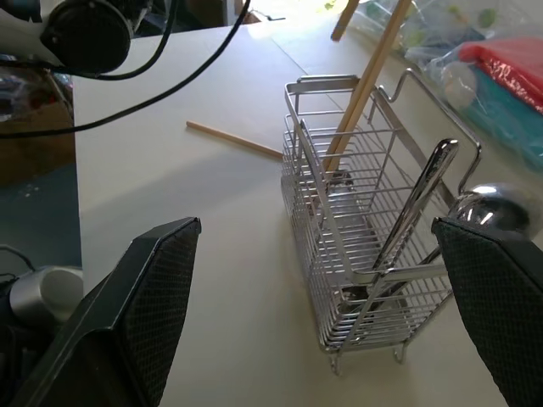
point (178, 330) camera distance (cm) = 8.2
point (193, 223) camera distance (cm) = 9.6
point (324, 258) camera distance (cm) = 27.7
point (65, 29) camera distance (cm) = 24.2
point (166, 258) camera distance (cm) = 7.5
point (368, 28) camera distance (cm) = 66.1
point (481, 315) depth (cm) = 7.9
